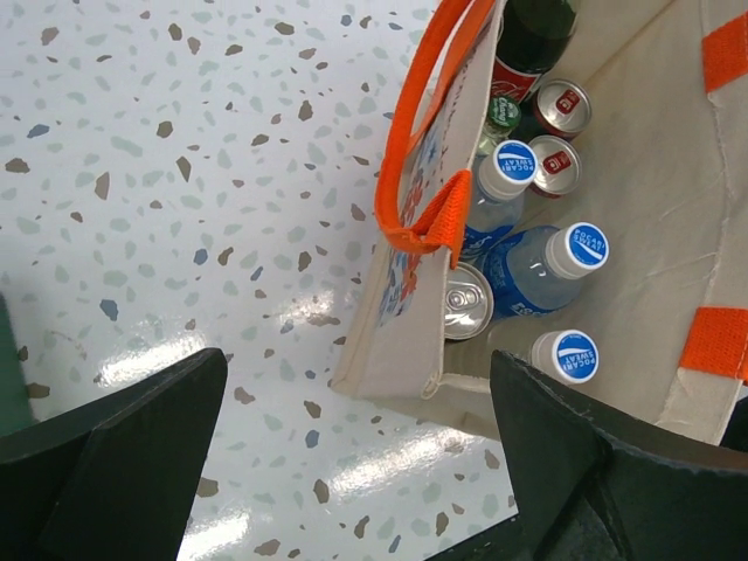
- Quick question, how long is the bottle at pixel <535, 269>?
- around 3.2 inches
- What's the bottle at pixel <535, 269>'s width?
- around 2.2 inches
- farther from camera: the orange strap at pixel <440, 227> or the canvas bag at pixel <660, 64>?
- the canvas bag
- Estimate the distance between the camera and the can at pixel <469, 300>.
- around 12.2 inches
